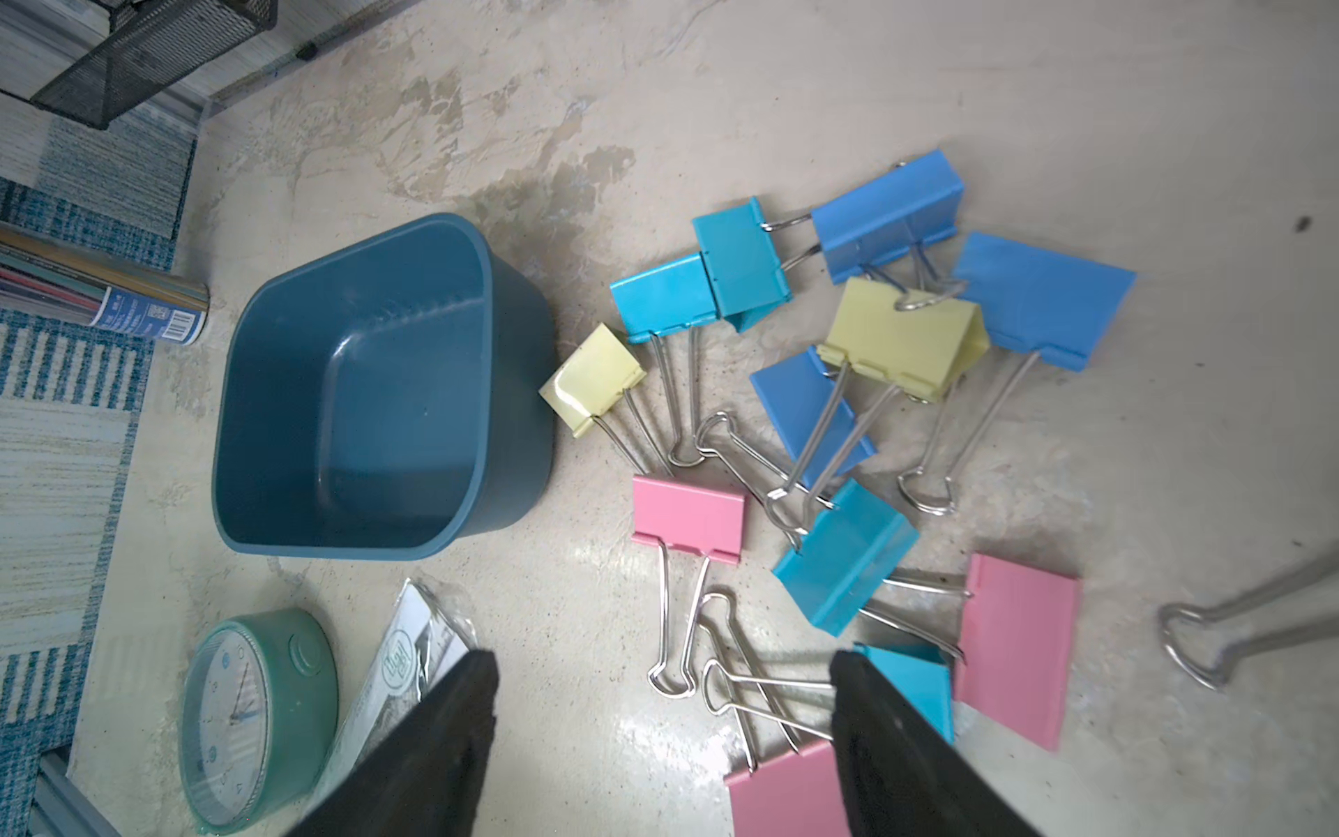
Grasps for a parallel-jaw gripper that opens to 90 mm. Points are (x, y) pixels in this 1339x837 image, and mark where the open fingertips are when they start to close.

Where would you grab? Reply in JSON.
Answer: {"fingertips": [[630, 508], [762, 547]]}

